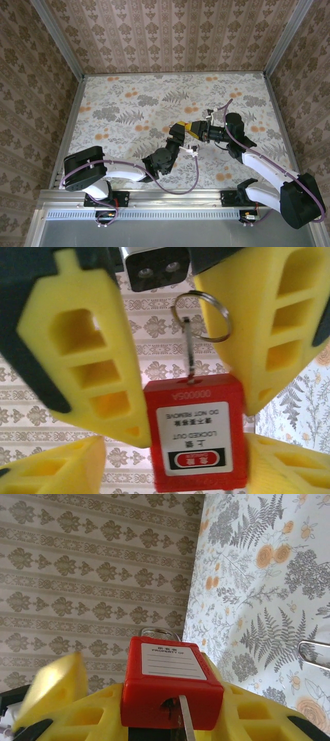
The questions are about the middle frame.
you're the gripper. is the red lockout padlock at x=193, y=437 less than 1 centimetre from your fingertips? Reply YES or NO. NO
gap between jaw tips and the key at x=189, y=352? approximately 0.046 metres
